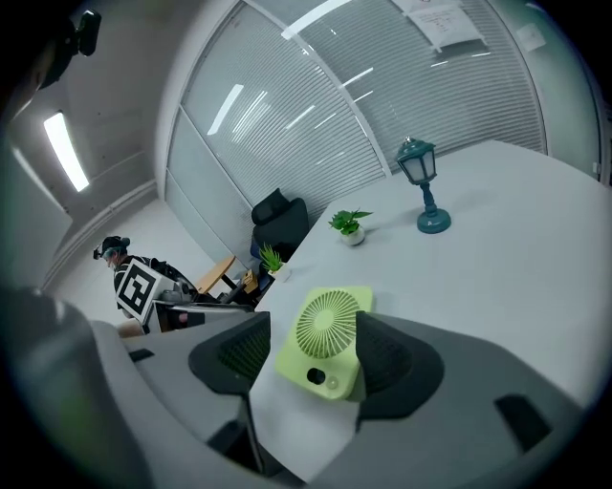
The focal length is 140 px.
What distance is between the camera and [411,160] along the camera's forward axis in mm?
194

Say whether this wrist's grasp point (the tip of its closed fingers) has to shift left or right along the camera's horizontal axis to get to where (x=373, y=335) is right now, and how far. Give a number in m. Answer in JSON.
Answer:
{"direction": "right", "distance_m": 0.045}

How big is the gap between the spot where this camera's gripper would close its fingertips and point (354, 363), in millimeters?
107

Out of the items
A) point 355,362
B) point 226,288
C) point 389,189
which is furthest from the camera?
point 226,288

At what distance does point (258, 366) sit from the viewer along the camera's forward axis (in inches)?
2.75

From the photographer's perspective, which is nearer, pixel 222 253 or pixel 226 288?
pixel 222 253

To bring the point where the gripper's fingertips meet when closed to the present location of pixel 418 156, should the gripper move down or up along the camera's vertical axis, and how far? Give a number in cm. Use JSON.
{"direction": "up", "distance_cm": 19.4}

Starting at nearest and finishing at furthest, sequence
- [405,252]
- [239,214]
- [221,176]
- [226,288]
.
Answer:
[405,252] → [221,176] → [239,214] → [226,288]

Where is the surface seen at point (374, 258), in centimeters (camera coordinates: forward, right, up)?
(29.9, 14.6, -3.6)

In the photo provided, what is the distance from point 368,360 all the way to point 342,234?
31.7 centimetres

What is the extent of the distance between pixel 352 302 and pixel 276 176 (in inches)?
39.26

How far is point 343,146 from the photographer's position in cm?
69.7

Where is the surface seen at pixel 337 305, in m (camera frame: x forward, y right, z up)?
(0.211, 0.045, -0.098)

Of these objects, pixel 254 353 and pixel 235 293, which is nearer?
pixel 254 353

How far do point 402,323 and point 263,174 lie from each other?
115.4 cm

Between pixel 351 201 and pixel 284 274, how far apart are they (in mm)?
481

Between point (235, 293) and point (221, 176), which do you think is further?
point (221, 176)

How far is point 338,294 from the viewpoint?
0.22m

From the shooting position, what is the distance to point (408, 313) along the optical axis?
16.8 centimetres

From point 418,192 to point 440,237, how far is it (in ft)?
0.81

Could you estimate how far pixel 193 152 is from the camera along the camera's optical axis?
1.12 m

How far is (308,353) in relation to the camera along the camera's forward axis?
17.0cm

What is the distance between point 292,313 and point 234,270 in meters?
2.51

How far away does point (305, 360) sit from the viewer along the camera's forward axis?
16.4cm

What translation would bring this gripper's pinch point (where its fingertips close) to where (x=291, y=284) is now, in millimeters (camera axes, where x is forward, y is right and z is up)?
(303, -41, -70)

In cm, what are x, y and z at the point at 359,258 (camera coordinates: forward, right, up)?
(33.1, 12.2, -3.9)

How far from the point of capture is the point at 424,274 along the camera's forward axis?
0.20 metres
